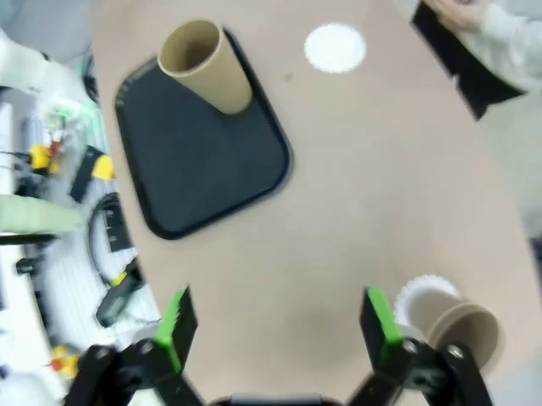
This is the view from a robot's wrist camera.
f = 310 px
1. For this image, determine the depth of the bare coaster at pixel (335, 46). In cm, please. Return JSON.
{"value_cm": 44.0}
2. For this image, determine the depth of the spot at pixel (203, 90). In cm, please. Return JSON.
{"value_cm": 36.3}
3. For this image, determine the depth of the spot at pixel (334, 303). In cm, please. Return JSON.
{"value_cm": 41.5}
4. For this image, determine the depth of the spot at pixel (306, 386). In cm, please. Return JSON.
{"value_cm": 41.4}
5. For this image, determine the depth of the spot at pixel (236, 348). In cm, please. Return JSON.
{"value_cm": 44.2}
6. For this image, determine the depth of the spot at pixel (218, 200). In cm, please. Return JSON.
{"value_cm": 46.0}
